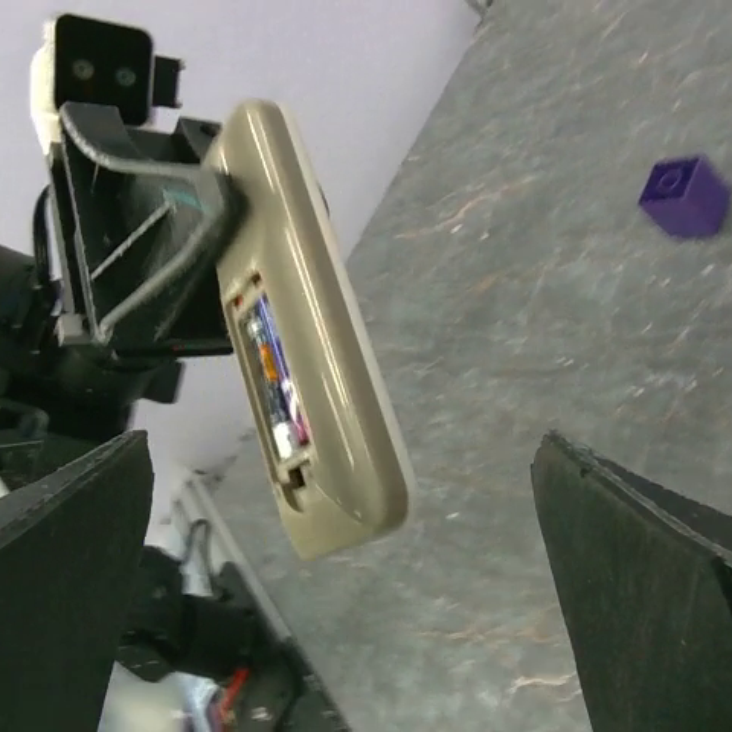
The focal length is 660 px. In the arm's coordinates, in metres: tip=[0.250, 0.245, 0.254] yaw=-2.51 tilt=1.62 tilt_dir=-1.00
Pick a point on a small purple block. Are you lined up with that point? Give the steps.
Small purple block: pixel (687, 191)
Spot straight below the gripper: (399, 472)
Gap right in the image ≈ 0.066 m
Gap up in the image ≈ 0.239 m
Image right, in the arm's axes = (cos(yaw), sin(yaw)) = (cos(-2.51), sin(-2.51)) = (-0.807, -0.590)
Image up, in the arm's axes = (-sin(yaw), cos(yaw)) = (0.590, -0.807)
Move = gap right × image right + gap up × image up = 0.066 × (-0.807, -0.590) + 0.239 × (0.590, -0.807) = (0.088, -0.232) m
Goal = tip + move = (0.250, 0.245) + (0.088, -0.232) = (0.338, 0.013) m
Length of the move = √(0.088² + (-0.232)²) = 0.248 m
Lined up (within 0.02 m)? 0.248 ≥ 0.02, so no
